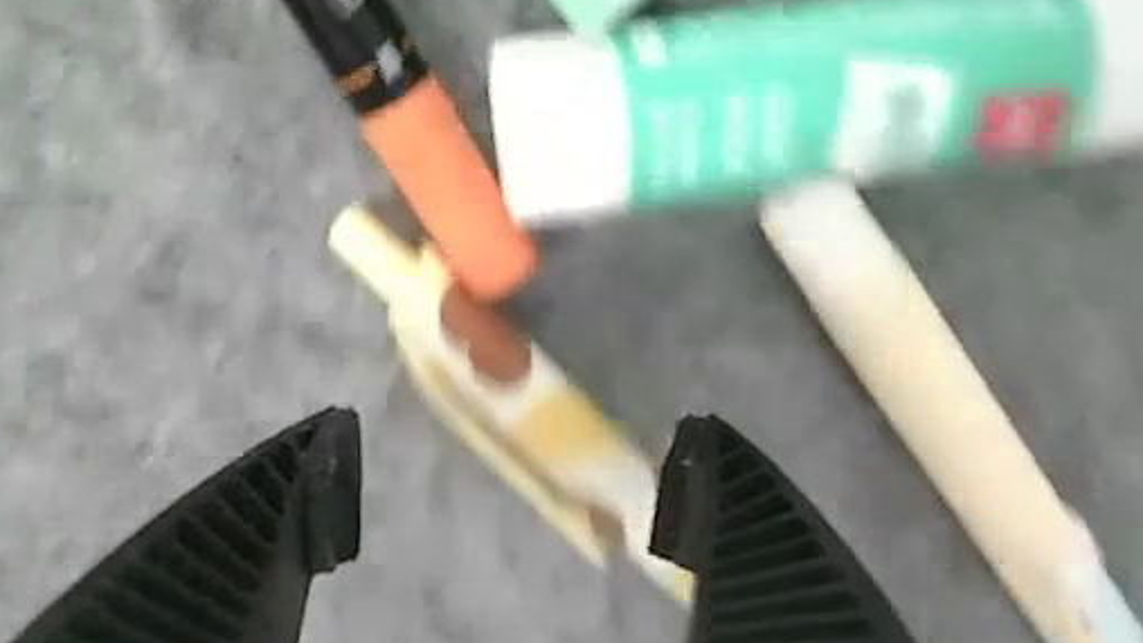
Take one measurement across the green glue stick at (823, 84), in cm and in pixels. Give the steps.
True size ≈ 1.9 cm
Edge pixels: (812, 2), (836, 171)
Apparent size = √((836 - 812)² + (171 - 2)²) = 171 px
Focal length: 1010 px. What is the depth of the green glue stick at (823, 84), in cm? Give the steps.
Depth = focal length × true size / apparent size = 1010 × 1.9 / 171 = 11.2 cm
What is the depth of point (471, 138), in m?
0.123
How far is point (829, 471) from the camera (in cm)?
14.7
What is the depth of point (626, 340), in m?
0.139
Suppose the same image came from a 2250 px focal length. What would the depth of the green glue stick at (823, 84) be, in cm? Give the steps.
Depth = focal length × true size / apparent size = 2250 × 1.9 / 171 = 25.0 cm
